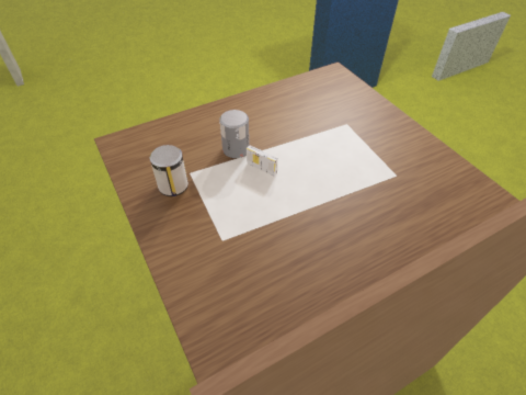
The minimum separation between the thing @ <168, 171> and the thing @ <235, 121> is 13.1 cm.
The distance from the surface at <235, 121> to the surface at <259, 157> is 10.9 cm.
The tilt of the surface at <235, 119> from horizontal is 0 deg.
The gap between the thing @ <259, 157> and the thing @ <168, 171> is 16.4 cm.
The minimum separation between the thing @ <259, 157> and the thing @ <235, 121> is 2.0 cm.
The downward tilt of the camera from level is 49 deg.
